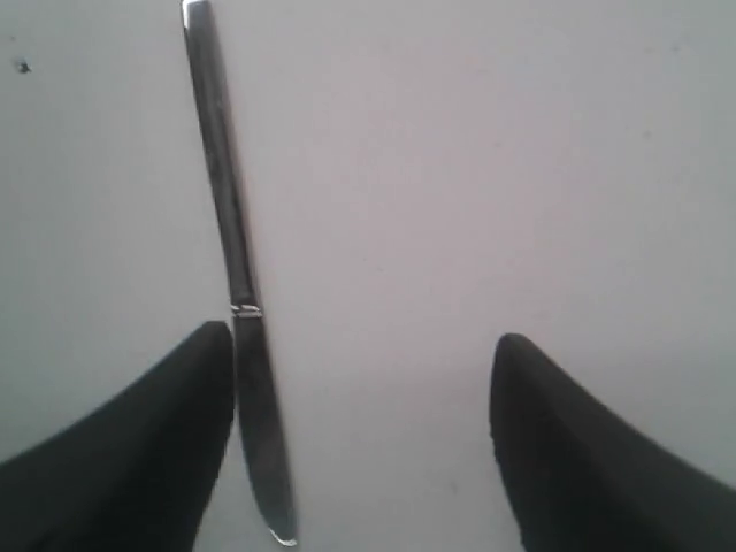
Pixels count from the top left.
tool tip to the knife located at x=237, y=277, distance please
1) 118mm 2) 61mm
1) 118mm
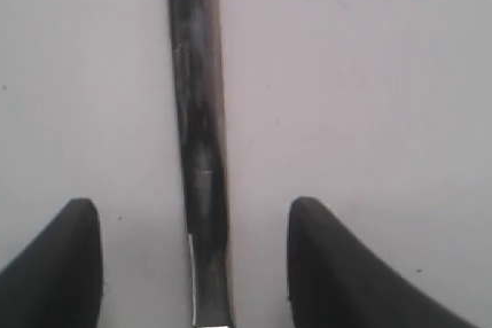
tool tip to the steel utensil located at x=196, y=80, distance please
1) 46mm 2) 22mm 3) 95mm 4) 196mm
1) 46mm
